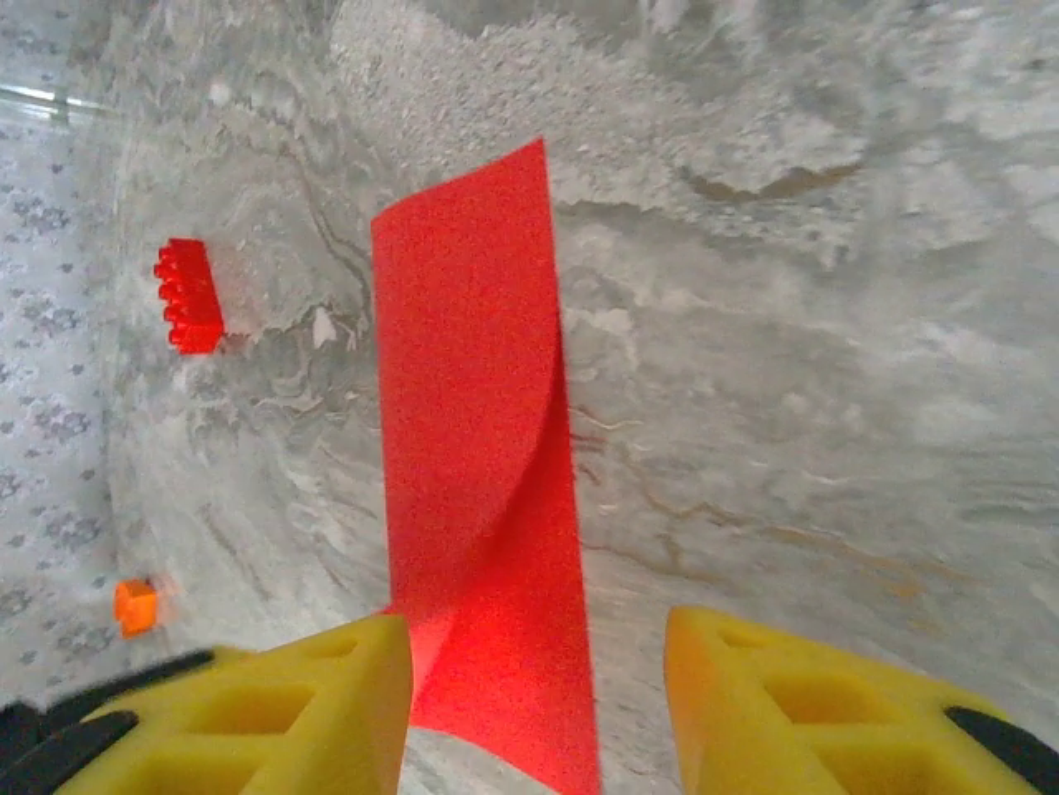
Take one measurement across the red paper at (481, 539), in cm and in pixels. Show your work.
True size: about 19.0 cm
Edges: (450, 182), (500, 756)
Apparent size = sqrt((500 - 450)^2 + (756 - 182)^2) = 576 px
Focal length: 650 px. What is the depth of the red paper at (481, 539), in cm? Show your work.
Distance = focal length * true size / apparent size = 650 * 19.0 / 576 = 21.4 cm
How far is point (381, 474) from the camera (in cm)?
25.8
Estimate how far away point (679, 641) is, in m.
0.09
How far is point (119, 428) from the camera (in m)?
0.61
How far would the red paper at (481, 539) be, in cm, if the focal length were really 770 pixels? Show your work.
Distance = focal length * true size / apparent size = 770 * 19.0 / 576 = 25.4 cm
